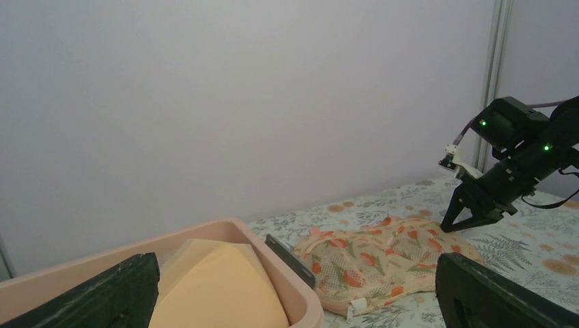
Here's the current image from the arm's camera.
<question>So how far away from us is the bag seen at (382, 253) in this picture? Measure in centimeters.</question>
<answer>Close to 46.8 centimeters.</answer>
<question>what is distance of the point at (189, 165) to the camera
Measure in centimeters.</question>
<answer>59.7 centimeters.</answer>
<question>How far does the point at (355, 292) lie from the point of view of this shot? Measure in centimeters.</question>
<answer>It's roughly 40.3 centimeters from the lens.</answer>
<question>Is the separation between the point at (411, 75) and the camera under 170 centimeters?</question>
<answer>yes</answer>
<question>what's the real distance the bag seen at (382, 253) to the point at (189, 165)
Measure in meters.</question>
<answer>roughly 0.399 meters</answer>
